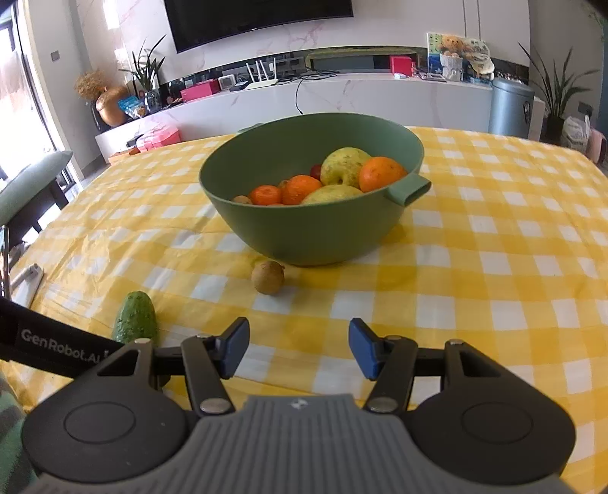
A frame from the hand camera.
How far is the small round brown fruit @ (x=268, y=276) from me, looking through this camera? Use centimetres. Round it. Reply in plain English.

Roughly 21 cm.

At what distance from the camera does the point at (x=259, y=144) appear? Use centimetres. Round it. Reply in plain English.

That's 29 cm.

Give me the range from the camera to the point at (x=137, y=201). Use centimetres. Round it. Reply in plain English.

The point at (x=137, y=201) sits about 39 cm away.

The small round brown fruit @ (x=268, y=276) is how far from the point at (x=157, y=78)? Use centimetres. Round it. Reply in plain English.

I get 226 cm.

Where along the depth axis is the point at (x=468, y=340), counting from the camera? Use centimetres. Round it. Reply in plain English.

Estimated at 16 cm.

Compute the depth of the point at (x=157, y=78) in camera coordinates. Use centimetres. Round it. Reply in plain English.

Maybe 166 cm.

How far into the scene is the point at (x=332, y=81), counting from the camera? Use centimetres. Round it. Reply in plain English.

About 134 cm from the camera.

